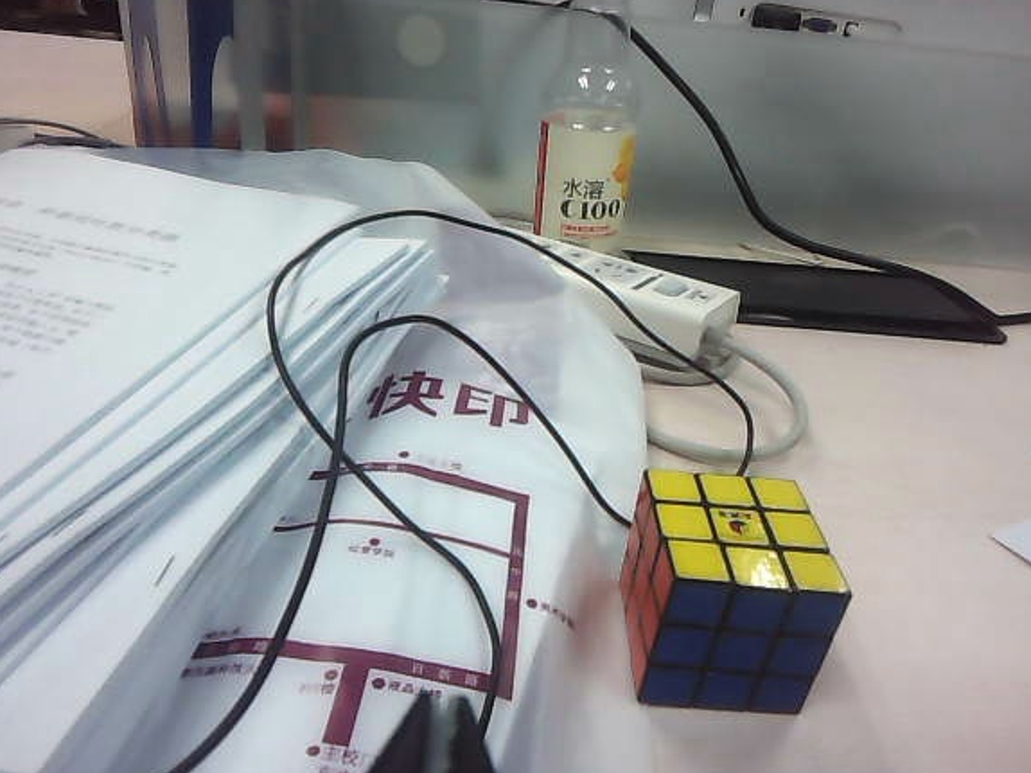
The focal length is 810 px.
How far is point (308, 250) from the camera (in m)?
0.367
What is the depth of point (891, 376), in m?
0.504
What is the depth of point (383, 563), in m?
0.279
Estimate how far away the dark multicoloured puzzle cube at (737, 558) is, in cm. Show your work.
Real span ≈ 7.8 cm
Edge pixels: (726, 706), (744, 477)
Span in pixels = √((744 - 726)² + (706 - 477)²) = 230 px
Depth = focal length · real span / span in pixels = 810 · 7.8 / 230 = 27.5 cm
